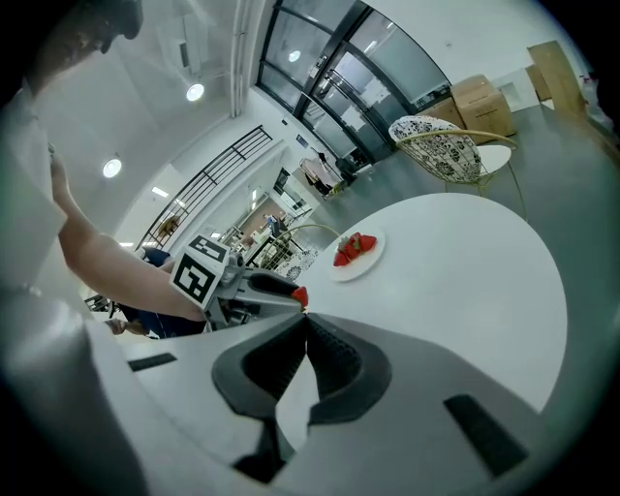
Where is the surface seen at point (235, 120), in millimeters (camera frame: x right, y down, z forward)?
(-2575, -4377, 3836)

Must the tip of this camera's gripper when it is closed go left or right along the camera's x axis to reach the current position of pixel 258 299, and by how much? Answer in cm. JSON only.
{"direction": "left", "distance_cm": 6.5}

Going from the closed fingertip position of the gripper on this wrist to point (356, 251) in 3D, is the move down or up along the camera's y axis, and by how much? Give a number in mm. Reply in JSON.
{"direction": "up", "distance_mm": 43}

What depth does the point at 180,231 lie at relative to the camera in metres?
3.53

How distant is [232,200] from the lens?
4.32m

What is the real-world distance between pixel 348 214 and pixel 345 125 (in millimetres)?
2482

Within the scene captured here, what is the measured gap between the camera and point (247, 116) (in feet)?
13.00

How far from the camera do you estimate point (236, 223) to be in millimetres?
4608

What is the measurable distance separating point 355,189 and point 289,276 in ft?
10.22

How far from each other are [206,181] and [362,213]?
455.4cm

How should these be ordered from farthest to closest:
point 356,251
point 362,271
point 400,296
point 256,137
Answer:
point 256,137 > point 356,251 > point 362,271 > point 400,296

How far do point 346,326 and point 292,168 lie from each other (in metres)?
5.82

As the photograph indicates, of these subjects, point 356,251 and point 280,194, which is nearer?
point 356,251

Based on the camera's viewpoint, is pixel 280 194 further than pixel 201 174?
Yes

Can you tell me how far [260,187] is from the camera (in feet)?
15.74

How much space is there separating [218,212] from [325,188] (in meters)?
3.47

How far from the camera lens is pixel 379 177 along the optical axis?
263.5 cm

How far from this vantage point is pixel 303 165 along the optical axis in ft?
13.16

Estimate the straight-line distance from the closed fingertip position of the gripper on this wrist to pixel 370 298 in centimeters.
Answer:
14.3

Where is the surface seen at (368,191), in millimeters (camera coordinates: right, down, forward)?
(1123, -1058, 2605)

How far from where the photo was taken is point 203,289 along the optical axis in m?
0.16

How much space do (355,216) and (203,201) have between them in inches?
167.83

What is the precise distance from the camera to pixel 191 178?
3.54 metres

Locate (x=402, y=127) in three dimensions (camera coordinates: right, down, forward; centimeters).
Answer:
(32.7, -42.1, 38.1)

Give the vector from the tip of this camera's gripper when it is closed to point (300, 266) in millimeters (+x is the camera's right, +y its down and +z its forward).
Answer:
(-46, 65, 728)

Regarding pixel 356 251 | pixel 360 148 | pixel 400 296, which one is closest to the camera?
pixel 400 296

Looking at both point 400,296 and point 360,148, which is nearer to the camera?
point 400,296
